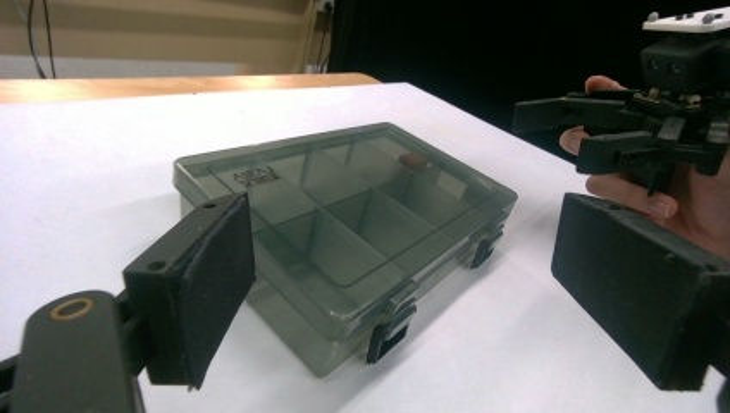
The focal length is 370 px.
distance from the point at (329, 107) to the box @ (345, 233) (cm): 30.4
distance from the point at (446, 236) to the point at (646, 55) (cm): 20.3
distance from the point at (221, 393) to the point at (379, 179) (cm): 15.8
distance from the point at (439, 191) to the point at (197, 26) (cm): 151.6
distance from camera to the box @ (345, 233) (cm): 19.5
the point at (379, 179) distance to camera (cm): 25.7
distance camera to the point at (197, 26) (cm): 142.7
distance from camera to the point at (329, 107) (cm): 46.4
